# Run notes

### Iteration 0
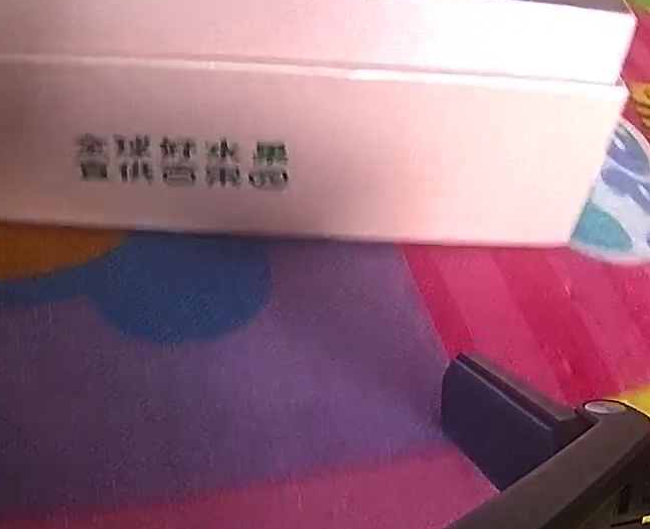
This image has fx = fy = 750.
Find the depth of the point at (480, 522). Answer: 70mm.

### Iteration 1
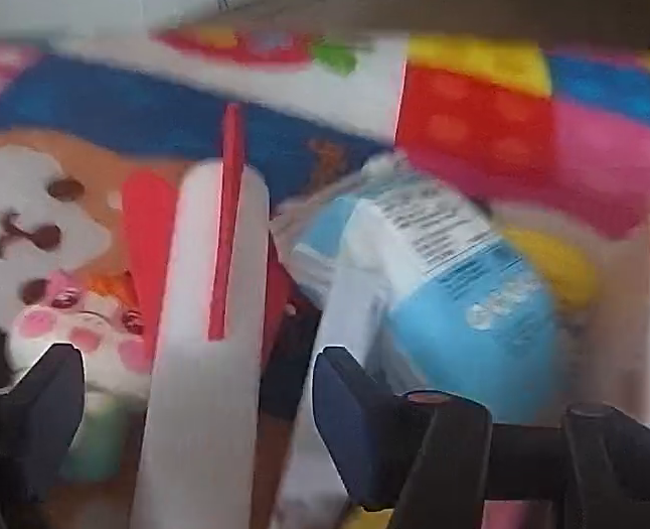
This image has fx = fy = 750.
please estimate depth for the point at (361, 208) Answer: 246mm.

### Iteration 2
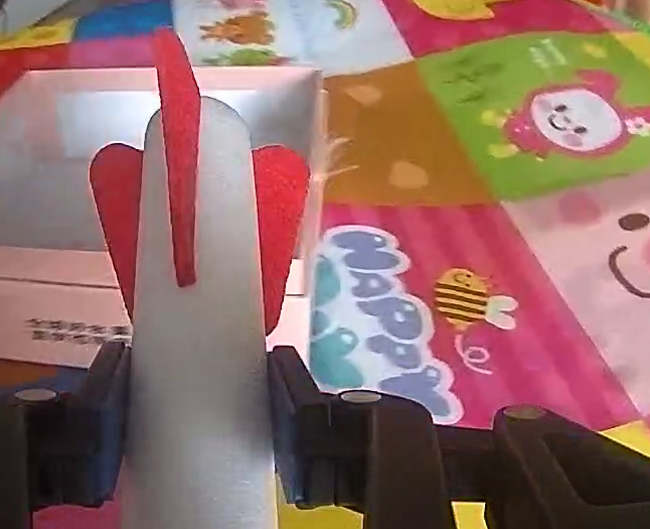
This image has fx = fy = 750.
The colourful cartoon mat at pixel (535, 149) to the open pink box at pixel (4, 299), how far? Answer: 373mm.
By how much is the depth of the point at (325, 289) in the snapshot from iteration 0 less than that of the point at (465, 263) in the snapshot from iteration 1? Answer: 65mm.
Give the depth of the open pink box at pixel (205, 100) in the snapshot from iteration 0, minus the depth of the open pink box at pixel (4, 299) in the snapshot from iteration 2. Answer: -157mm.
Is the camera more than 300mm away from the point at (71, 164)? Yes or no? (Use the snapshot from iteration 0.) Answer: No.
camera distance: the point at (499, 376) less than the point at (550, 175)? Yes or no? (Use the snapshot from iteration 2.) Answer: Yes.
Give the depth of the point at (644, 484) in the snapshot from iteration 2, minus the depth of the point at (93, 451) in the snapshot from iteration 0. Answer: -64mm.
